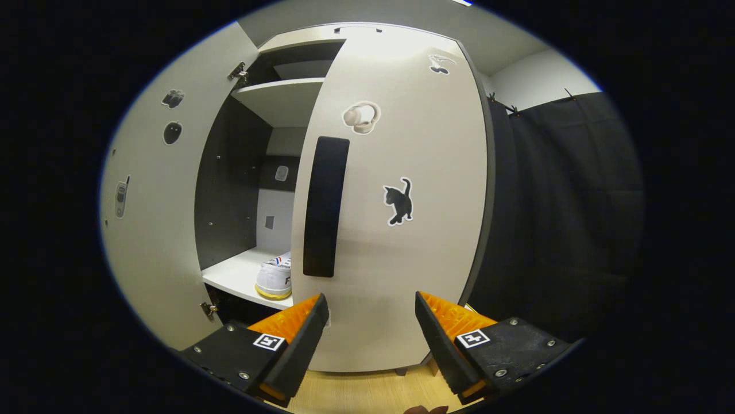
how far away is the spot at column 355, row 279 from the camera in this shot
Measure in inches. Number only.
8.1
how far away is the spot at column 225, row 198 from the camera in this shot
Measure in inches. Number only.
14.1
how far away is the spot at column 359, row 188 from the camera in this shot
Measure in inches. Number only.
7.8
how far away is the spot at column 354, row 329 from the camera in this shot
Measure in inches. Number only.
8.4
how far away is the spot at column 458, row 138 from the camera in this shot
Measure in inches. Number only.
8.3
